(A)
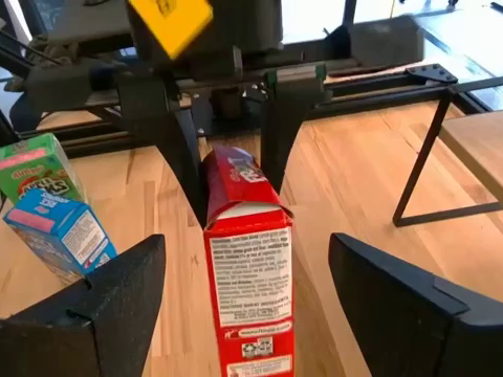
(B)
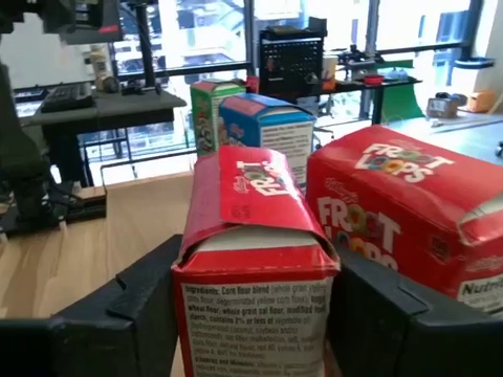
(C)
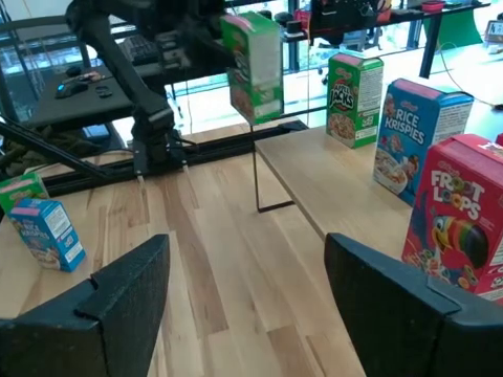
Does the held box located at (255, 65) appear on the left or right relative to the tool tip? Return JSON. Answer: {"estimate": "right"}
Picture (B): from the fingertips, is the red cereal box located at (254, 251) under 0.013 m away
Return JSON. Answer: {"estimate": false}
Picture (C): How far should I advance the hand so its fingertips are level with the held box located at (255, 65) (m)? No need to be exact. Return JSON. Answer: {"estimate_m": 0.33}
